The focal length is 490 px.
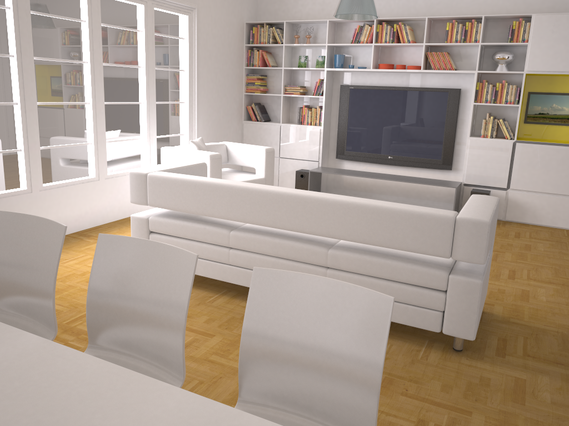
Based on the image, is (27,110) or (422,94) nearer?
(27,110)

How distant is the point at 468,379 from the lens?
106 inches

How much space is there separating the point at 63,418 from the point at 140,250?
78 cm

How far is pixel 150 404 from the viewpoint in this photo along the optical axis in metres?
1.23

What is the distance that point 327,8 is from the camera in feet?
23.4

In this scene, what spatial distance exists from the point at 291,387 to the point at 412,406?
113cm

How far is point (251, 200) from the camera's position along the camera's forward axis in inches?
132

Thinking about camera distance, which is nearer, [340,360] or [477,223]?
[340,360]

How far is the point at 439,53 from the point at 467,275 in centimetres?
424

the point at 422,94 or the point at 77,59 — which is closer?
the point at 77,59

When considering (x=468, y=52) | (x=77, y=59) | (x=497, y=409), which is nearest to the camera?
(x=497, y=409)

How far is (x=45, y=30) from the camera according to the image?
4.51 metres

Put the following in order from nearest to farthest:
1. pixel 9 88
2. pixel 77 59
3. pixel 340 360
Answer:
pixel 340 360, pixel 9 88, pixel 77 59

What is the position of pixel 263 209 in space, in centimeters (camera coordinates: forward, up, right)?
(332, -5, -14)

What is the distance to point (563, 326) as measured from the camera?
337 cm

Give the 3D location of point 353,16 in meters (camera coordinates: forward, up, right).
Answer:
(5.16, 1.96, 0.73)

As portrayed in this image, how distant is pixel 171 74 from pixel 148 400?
5.42 m

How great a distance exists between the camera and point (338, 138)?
285 inches

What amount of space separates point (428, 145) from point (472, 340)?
13.9 ft

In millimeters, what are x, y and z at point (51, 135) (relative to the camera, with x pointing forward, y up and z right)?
(4716, 643, -2226)

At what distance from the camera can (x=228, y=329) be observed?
3.15 m

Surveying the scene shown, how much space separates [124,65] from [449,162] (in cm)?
426

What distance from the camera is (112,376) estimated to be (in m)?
1.34
